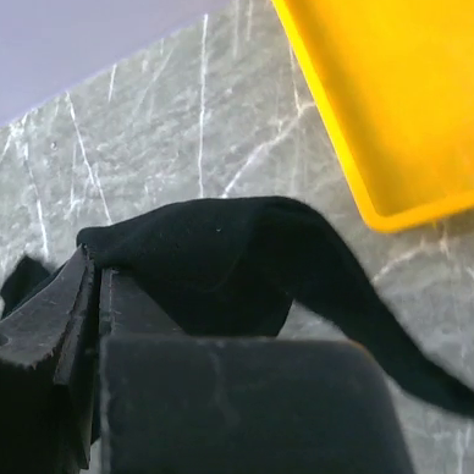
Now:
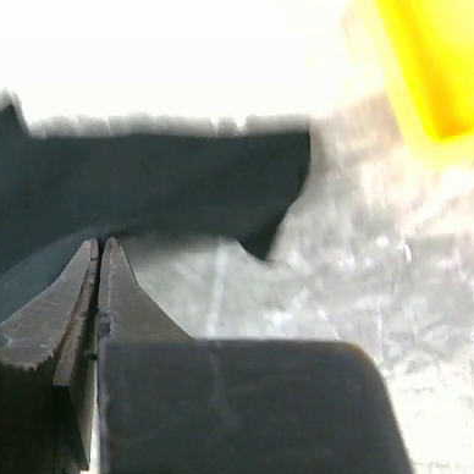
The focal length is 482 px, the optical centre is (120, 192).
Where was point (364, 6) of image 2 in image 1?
[325, 114]
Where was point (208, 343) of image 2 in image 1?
on the gripper
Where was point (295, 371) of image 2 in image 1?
on the gripper
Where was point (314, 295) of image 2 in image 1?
hidden
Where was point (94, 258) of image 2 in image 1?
on the gripper
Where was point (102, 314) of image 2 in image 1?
on the gripper
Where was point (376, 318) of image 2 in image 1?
hidden
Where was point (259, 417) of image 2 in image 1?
on the gripper
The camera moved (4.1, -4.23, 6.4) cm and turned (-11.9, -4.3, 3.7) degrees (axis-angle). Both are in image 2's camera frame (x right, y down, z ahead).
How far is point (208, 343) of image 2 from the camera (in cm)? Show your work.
In image 1: it moves with the camera, so can't triangulate
Estimated depth ≈ 3.4 cm
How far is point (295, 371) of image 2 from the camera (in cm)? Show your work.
In image 1: it moves with the camera, so can't triangulate
Estimated depth ≈ 3.2 cm
